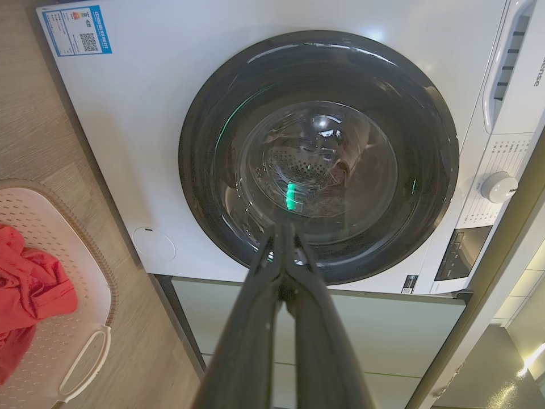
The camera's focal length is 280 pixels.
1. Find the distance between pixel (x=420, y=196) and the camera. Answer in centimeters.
45.8 cm
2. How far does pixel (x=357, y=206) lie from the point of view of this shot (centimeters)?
53.1 cm
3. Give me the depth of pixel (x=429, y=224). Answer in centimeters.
47.8 cm
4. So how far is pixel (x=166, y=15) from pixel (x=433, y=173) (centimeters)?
46.9 cm
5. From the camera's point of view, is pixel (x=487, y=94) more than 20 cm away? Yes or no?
yes
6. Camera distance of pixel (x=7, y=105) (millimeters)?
438 mm
